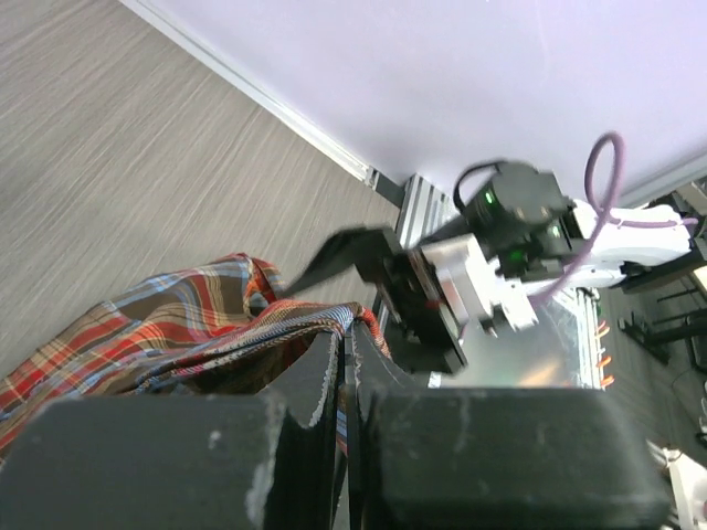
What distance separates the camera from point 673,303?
3.197m

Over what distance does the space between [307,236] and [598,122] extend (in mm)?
502

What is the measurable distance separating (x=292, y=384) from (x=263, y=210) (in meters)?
0.550

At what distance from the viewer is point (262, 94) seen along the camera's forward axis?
2.396ft

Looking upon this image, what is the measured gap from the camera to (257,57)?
73.2 centimetres

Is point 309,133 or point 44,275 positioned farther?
point 309,133

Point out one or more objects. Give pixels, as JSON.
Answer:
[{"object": "plaid cloth", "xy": [167, 332]}]

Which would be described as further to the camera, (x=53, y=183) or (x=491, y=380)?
(x=491, y=380)

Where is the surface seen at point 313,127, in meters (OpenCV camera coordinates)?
(-0.075, -0.255, 0.789)

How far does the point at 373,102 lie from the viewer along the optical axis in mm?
754

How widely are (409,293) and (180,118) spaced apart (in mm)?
428

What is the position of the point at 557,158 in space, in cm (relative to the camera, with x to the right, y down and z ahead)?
(36.0, -19.4, 76.5)

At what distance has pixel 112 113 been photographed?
53.9 centimetres

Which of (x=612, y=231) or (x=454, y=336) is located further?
(x=612, y=231)

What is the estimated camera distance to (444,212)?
2.828ft

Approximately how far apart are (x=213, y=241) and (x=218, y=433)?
21.48 inches

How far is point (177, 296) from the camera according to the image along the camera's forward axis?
1.323 feet

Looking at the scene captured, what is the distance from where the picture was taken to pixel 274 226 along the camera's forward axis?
612 mm
